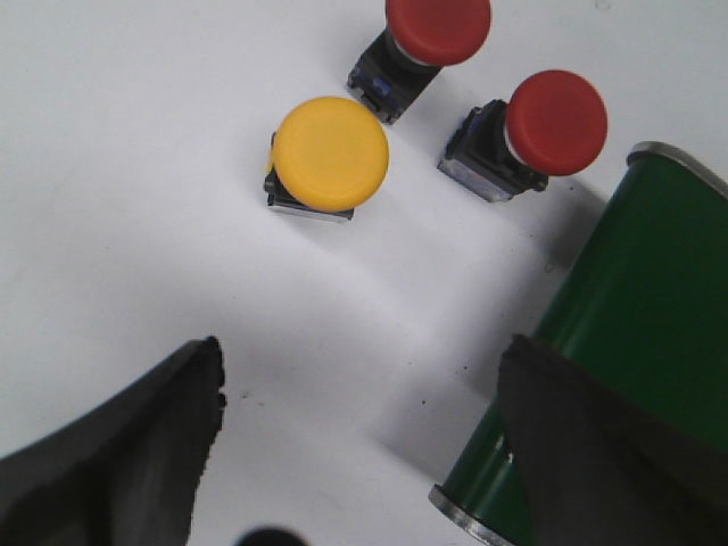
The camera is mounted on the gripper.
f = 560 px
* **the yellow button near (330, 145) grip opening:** 3.9 cm
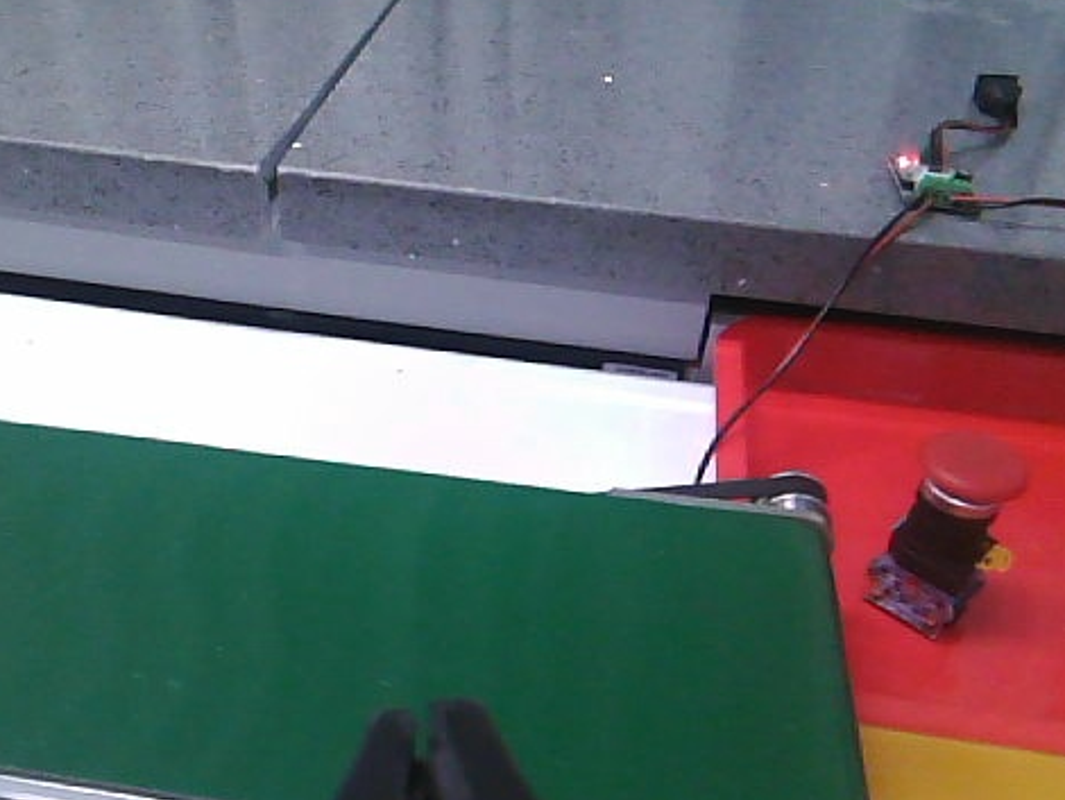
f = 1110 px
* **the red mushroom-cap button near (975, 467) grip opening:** 3.5 cm
